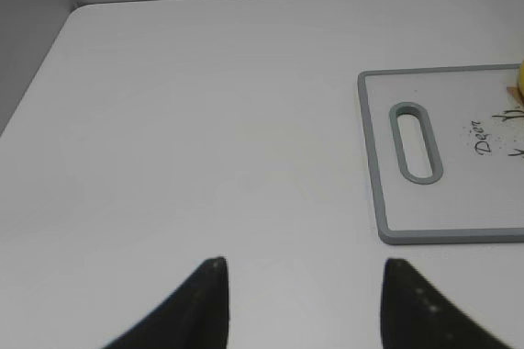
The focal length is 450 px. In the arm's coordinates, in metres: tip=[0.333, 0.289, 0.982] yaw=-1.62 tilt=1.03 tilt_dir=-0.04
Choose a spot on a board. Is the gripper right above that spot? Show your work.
Board: pixel (376, 167)
Spot straight below the gripper: below the picture
Offset right in the picture ≈ 0.071 m
Offset up in the picture ≈ 0.225 m
Picture right, in the arm's axes = (cos(yaw), sin(yaw)) = (cos(-1.62), sin(-1.62)) = (-0.049, -0.999)
Picture up, in the arm's axes = (-sin(yaw), cos(yaw)) = (0.999, -0.049)
Move = offset right × picture right + offset up × picture up = 0.071 × (-0.049, -0.999) + 0.225 × (0.999, -0.049) = (0.221, -0.082) m
Target = tip + move = (0.333, 0.289) + (0.221, -0.082) = (0.554, 0.207) m
Length of the move = √(0.221² + (-0.082)²) = 0.236 m
Lined up (within 0.02 m)? 0.236 ≥ 0.02, so no
